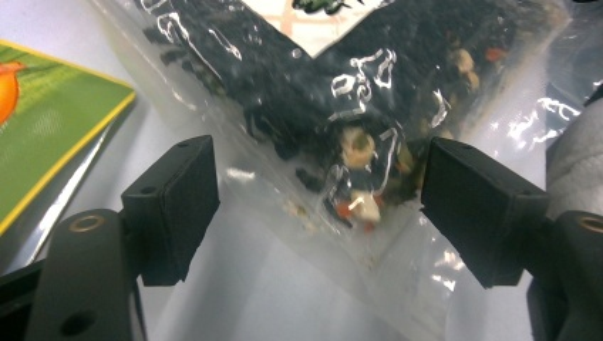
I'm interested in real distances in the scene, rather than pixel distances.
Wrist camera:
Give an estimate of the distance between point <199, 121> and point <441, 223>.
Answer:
Around 8.2cm
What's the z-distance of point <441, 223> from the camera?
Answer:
Around 9.0cm
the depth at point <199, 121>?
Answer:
Around 10.3cm
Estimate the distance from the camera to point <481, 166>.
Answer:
Around 7.9cm
